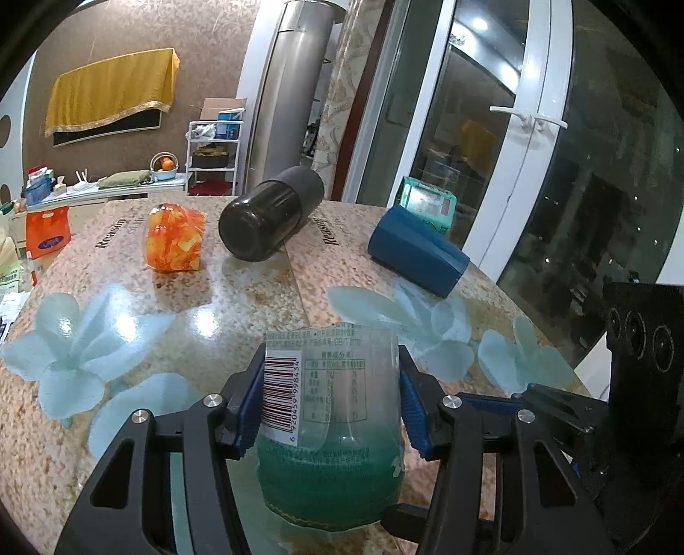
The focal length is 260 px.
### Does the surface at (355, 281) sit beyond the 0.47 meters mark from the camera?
nope

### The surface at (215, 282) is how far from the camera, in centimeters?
I'd say 23.3 centimeters.

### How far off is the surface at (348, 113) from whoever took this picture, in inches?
Depth: 50.5 inches.

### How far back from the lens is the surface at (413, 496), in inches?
Roughly 4.5 inches from the viewpoint.

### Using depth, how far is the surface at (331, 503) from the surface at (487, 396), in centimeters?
My estimate is 12.3 centimeters.

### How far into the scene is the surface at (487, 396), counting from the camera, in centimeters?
The camera is 14.0 centimeters from the surface at (487, 396).

